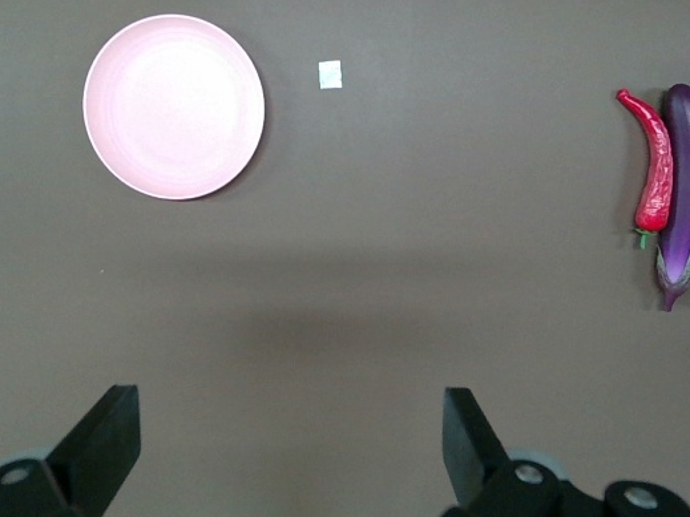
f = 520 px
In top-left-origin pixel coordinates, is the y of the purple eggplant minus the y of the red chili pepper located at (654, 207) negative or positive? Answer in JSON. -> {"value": "negative"}
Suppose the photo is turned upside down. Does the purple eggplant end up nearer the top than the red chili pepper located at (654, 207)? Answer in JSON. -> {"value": "no"}
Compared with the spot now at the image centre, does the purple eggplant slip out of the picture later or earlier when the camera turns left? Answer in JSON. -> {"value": "earlier"}
